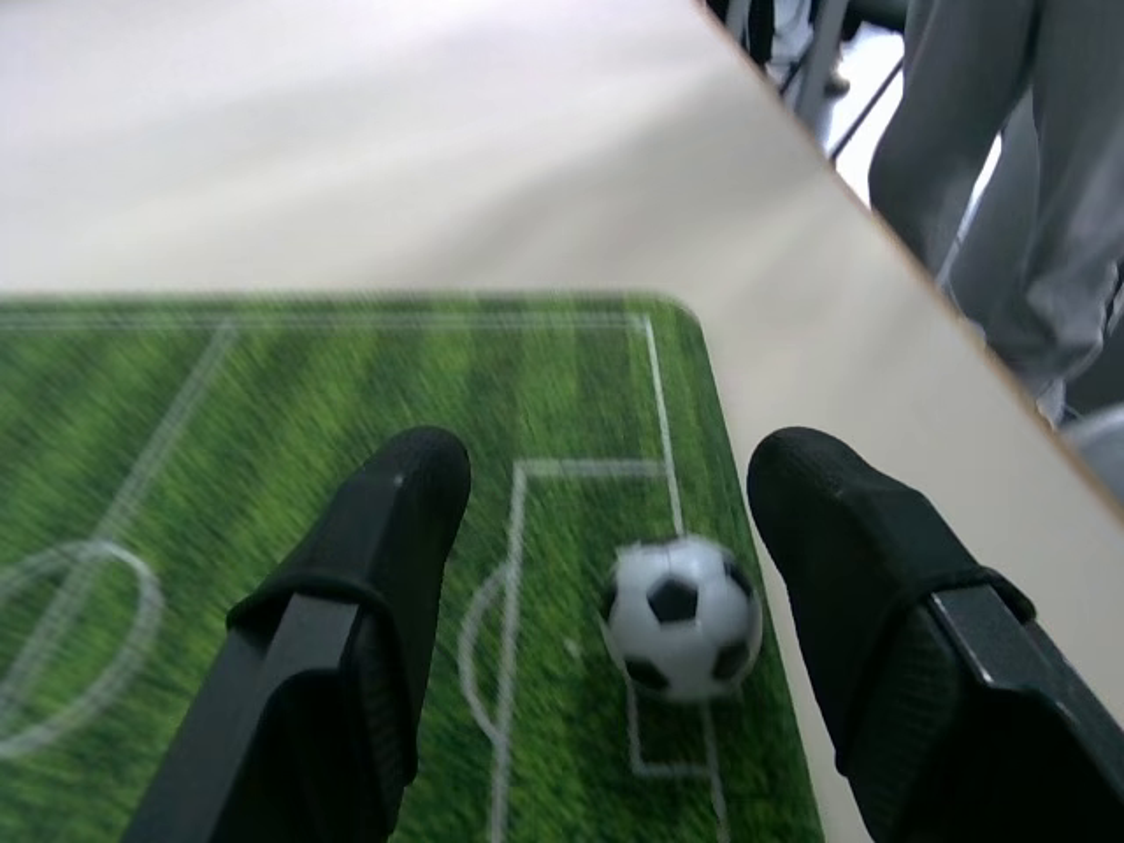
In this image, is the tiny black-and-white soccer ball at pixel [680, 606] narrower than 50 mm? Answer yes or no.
yes
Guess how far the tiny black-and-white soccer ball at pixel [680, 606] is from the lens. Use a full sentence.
In this image, the depth of the tiny black-and-white soccer ball at pixel [680, 606] is roughly 9.8 cm.
